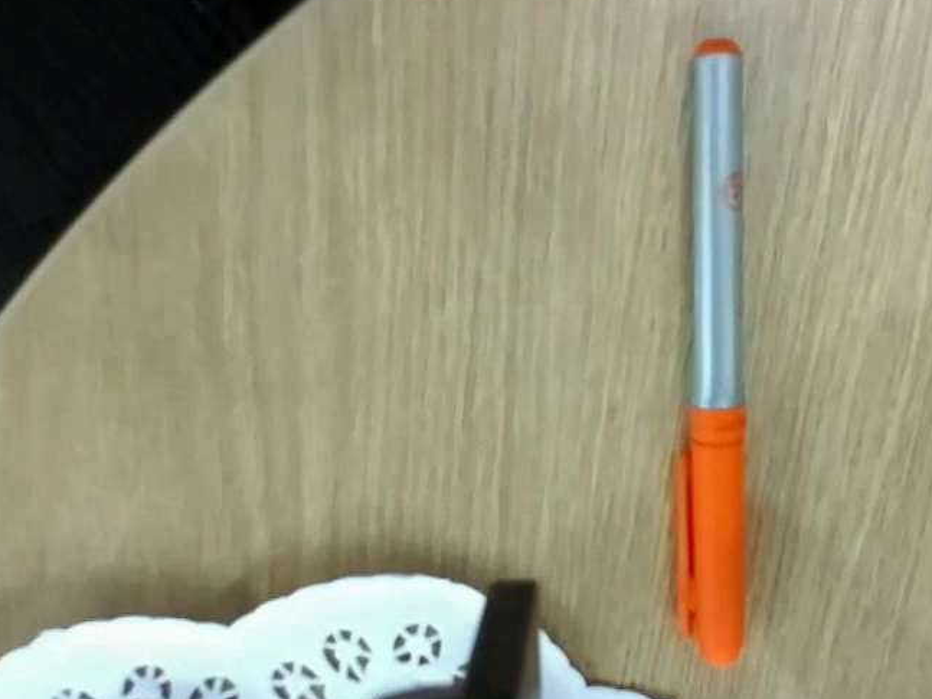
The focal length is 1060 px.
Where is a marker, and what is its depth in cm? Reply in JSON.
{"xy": [706, 480], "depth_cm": 24.8}
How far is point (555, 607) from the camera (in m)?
0.266
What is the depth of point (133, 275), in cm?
23.4
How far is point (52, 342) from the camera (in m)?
0.237
